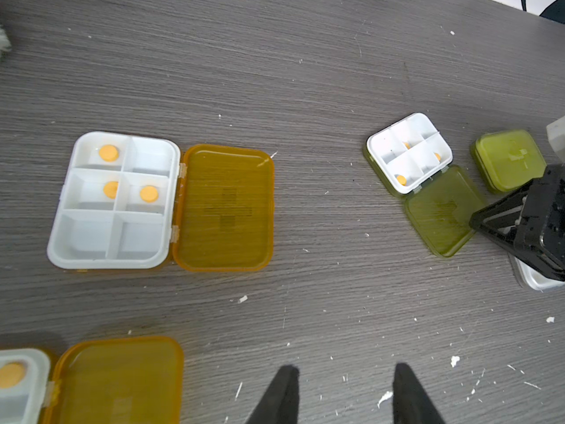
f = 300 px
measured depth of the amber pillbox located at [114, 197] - 23.8 centimeters.
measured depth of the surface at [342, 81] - 33.7 centimeters.
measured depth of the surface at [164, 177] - 24.2 centimeters.
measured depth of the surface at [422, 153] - 30.7 centimeters.
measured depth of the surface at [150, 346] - 20.0 centimeters.
